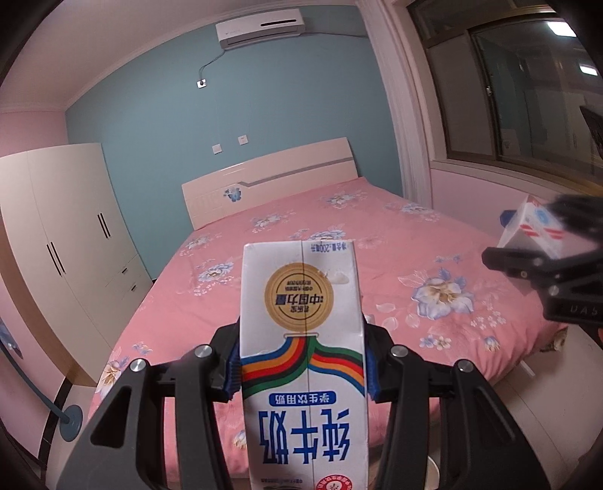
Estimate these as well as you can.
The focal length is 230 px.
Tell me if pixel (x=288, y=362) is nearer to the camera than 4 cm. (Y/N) N
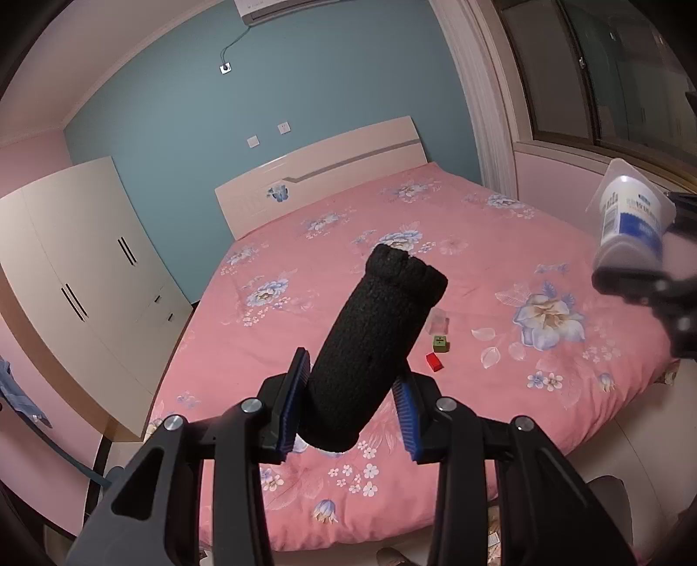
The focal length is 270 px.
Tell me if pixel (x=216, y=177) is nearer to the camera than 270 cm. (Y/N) Y
